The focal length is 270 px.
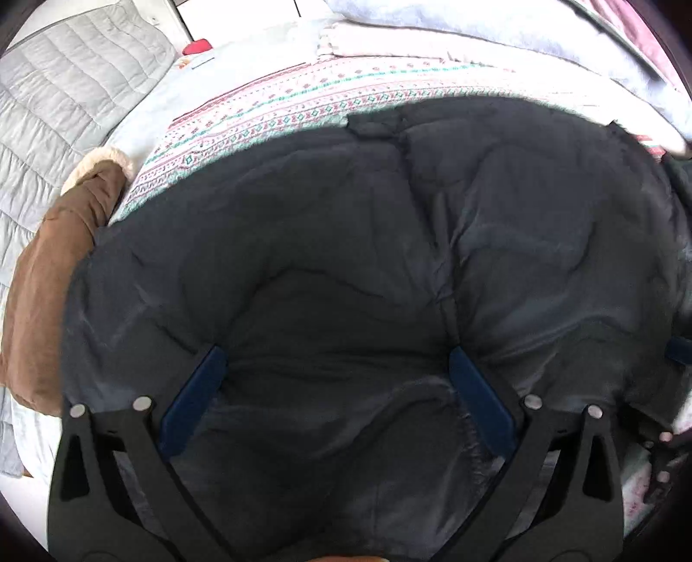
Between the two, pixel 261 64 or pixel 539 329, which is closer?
pixel 539 329

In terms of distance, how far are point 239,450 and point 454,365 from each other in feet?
0.34

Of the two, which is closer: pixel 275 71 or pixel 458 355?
pixel 458 355

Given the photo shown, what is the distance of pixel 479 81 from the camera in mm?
253

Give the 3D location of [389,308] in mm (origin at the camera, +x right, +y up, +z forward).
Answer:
(24, -15, 118)

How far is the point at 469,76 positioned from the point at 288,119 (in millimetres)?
267

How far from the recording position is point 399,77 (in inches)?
11.16

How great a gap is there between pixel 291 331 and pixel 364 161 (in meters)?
0.12

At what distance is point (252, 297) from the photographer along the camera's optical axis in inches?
5.26

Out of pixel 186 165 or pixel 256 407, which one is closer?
pixel 256 407

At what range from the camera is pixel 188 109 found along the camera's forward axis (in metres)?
0.44

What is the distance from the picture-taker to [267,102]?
332 millimetres

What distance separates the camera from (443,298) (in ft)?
0.38

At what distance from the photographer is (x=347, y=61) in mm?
345

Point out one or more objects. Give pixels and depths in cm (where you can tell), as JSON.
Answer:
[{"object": "brown coat", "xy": [47, 276]}, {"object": "patterned blanket", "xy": [277, 112], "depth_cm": 30.3}]

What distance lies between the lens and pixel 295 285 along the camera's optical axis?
0.427ft

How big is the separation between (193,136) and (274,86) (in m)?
0.16

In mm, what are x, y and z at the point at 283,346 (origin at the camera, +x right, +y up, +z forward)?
(-24, -32, 115)
